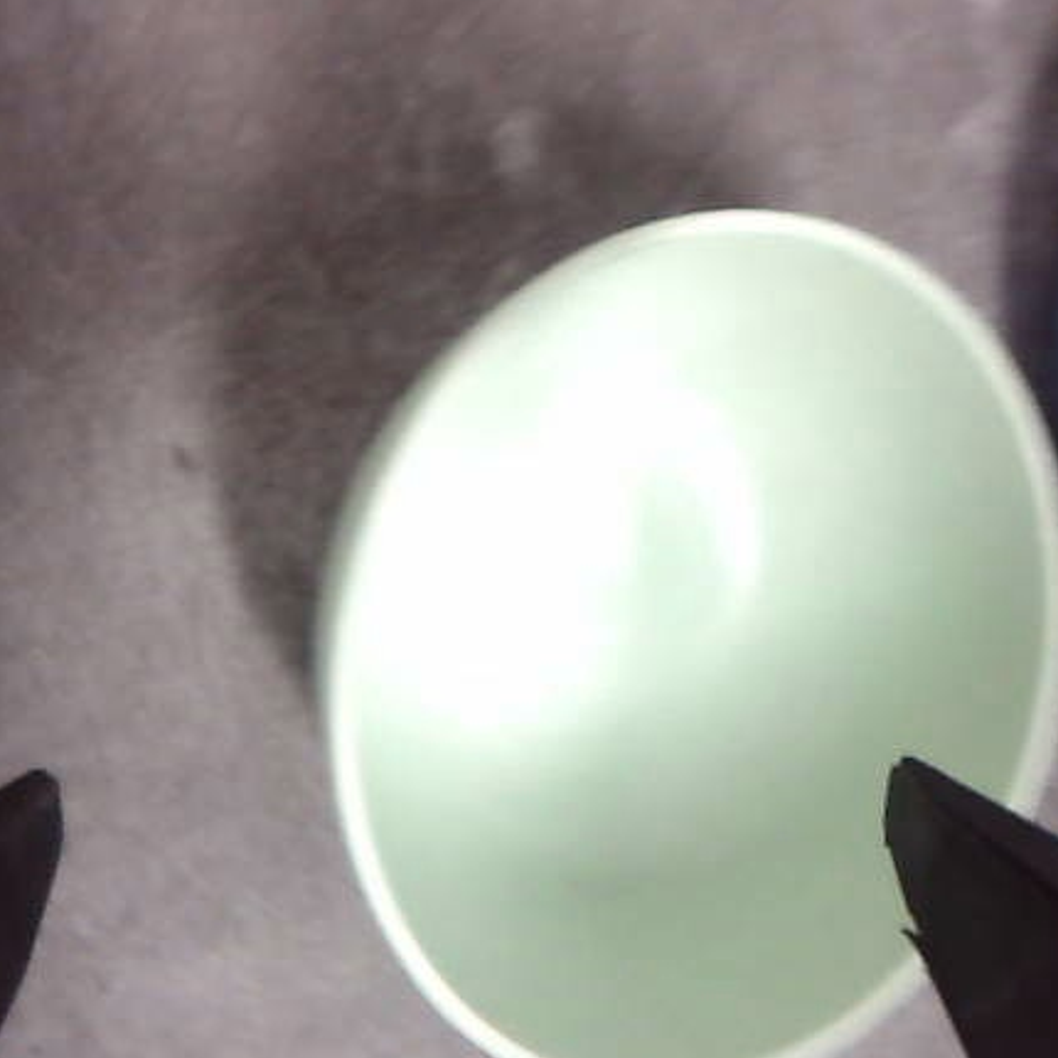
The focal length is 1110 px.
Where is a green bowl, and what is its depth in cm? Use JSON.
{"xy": [702, 544], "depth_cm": 22.4}
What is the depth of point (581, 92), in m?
0.212
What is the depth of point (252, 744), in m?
0.200
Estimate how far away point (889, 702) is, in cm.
21.7
